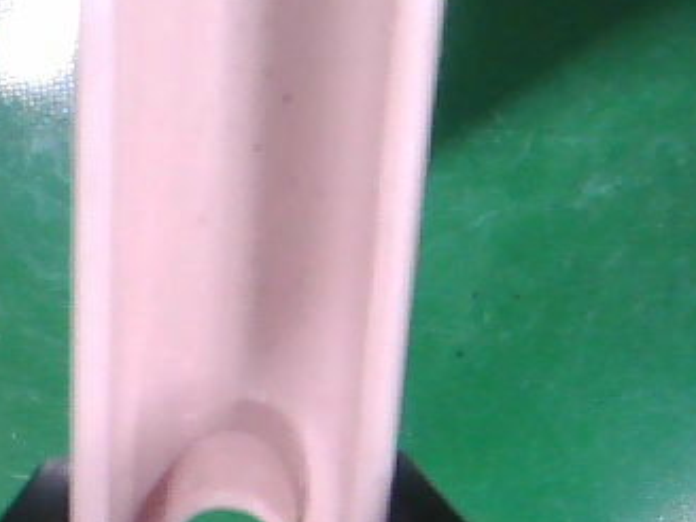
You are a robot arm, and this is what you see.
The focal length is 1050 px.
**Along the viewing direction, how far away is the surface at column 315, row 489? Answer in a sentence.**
The camera is separated from the surface at column 315, row 489 by 115 millimetres.

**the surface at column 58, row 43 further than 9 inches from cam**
no

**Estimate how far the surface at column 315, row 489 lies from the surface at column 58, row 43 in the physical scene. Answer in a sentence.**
The direct distance between the surface at column 58, row 43 and the surface at column 315, row 489 works out to 92 millimetres.

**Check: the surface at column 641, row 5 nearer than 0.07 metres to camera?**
no

